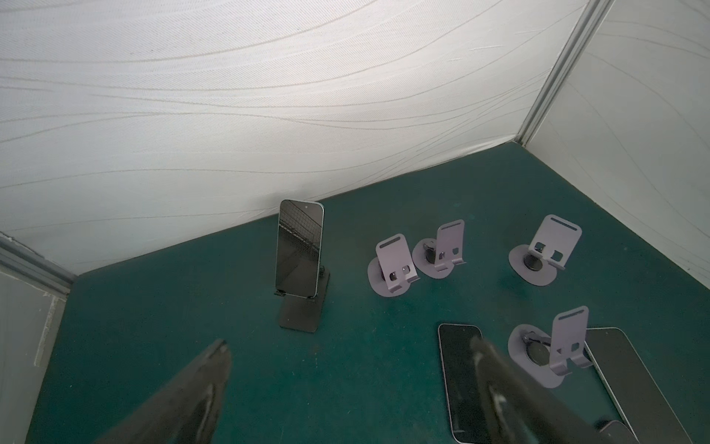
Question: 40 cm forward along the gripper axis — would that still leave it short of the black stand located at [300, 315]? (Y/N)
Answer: N

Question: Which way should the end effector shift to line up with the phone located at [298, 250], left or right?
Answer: left

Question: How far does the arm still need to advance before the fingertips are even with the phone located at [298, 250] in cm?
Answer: about 26.6 cm

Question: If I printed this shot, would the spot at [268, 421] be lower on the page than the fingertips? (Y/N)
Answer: Y

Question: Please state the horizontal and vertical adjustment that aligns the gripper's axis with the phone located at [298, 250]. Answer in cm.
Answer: left: 7.7 cm / down: 13.7 cm

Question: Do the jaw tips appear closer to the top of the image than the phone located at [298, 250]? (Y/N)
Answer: N

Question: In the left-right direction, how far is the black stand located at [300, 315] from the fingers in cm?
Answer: left: 8.6 cm

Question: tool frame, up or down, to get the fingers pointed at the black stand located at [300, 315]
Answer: down

